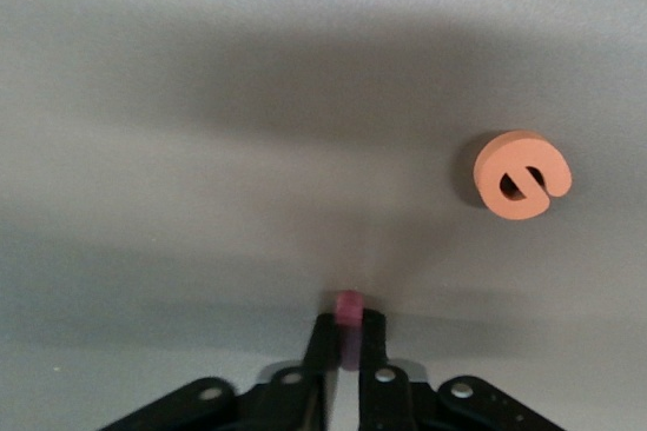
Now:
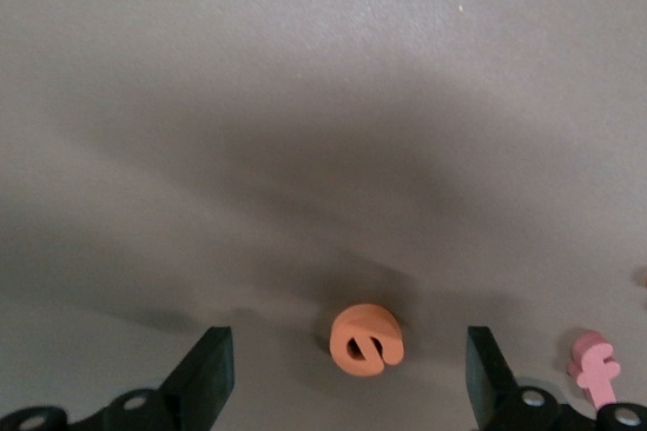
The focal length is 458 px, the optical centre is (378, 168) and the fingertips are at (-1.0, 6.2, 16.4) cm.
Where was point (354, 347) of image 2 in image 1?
[509, 184]
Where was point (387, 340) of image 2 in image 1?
[547, 167]
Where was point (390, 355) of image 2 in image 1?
[555, 184]
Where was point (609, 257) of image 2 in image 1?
out of view
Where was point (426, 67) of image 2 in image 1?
out of view
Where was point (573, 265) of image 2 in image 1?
out of view
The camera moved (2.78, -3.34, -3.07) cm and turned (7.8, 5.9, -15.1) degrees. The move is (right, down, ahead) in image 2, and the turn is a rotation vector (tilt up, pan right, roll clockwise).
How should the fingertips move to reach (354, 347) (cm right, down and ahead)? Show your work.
Match in image 1: (509, 184)
Lens distortion: small
Without the rotation = (509, 184) rotated by (-7.8, -5.9, 15.1) degrees = (445, 273)
Disparity in x = 445 - 354 = 91 px
Pixels from centre = 445 - 378 = 67 px
Depth = (focal length * move right - pixels from centre * move ahead) / disparity = (458 * 2.78 - 67 * (-3.07)) / 91 = (1273.24 - (-205.69)) / 91 = 1478.93 / 91 = 16.3 cm
Right of the camera = (x - centre x) * depth / focal length = (354 - 378) * 16.3 / 458 = -0.9 cm
Down from the camera = (y - centre y) * depth / focal length = (347 - 168) * 16.3 / 458 = 6.4 cm
From the fingertips = (right, down, depth) - fingertips = (-0.9, 6.4, 16.3) - (-1.0, 6.2, 16.4) = (0.1, 0.2, -0.1) cm
Between the fingers? yes
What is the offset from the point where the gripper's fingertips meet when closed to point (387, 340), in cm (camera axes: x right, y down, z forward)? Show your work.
Match in image 1: (547, 167)
Lens distortion: small
Without the rotation = (547, 167) rotated by (-7.8, -5.9, 15.1) degrees = (484, 266)
Disparity in x = 484 - 387 = 97 px
Pixels from centre = 484 - 378 = 106 px
Depth = (focal length * move right - pixels from centre * move ahead) / disparity = (458 * 2.78 - 106 * (-3.07)) / 97 = (1273.24 - (-325.42)) / 97 = 1598.66 / 97 = 16.5 cm
Right of the camera = (x - centre x) * depth / focal length = (387 - 378) * 16.5 / 458 = 0.3 cm
Down from the camera = (y - centre y) * depth / focal length = (340 - 168) * 16.5 / 458 = 6.2 cm
From the fingertips = (right, down, depth) - fingertips = (0.3, 6.2, 16.5) - (-1.0, 6.2, 16.4) = (1.3, 0.0, 0.1) cm
Between the fingers? yes
